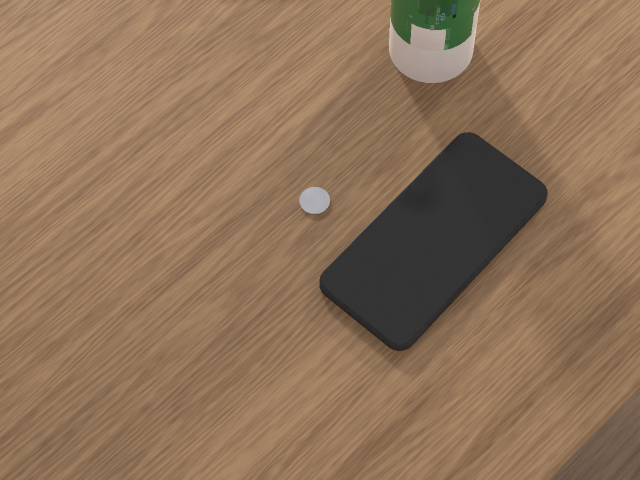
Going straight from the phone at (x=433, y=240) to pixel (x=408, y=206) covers 0.030 m.
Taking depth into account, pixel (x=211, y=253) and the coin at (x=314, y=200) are 0.078 m apart.
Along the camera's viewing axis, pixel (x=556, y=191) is 1.005 m out.
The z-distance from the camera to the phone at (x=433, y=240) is 0.981 m.
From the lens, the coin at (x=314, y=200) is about 1.003 m away.
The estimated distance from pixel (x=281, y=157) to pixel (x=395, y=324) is 0.149 m.
